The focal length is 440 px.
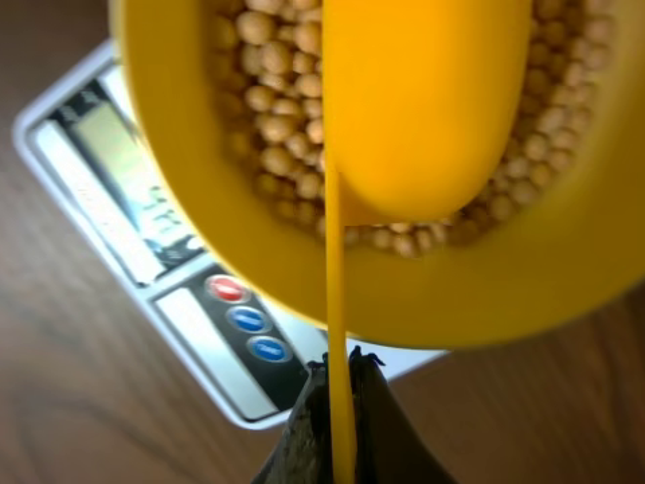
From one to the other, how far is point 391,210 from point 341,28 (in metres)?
0.04

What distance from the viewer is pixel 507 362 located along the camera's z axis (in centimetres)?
18.8

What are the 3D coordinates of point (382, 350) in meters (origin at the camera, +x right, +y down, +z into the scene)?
(0.023, 0.041, 0.164)

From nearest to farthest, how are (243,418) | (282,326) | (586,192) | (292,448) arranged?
(292,448) → (586,192) → (282,326) → (243,418)

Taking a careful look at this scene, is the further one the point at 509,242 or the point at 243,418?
the point at 243,418

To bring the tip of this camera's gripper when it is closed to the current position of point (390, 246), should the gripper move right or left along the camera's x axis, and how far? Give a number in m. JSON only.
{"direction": "right", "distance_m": 0.021}

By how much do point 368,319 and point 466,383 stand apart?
0.09 m

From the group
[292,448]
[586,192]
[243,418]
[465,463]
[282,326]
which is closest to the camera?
[292,448]

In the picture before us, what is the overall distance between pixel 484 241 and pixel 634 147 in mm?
52

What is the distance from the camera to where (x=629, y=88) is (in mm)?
129

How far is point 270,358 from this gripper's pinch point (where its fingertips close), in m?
0.08

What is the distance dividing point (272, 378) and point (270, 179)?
8.1 centimetres

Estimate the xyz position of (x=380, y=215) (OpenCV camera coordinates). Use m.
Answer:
(0.014, -0.006, 0.106)

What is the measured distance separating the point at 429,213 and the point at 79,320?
0.530 feet

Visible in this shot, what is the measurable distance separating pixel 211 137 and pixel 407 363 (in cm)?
10.9

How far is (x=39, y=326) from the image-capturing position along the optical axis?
0.19 metres

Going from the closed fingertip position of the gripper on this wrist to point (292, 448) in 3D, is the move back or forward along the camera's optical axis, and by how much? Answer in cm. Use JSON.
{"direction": "back", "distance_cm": 3.5}

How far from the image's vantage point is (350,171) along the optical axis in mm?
99

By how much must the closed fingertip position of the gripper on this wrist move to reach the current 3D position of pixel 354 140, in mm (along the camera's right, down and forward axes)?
(5, -57, 2)

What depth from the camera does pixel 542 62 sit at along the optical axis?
132 mm

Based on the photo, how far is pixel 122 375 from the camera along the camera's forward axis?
200 millimetres

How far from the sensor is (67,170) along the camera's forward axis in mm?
155

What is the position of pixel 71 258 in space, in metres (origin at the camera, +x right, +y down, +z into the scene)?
(-0.104, 0.007, 0.183)

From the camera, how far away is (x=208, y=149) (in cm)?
13.4

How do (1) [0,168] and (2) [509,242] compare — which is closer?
(2) [509,242]

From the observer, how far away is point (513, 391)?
0.19 metres
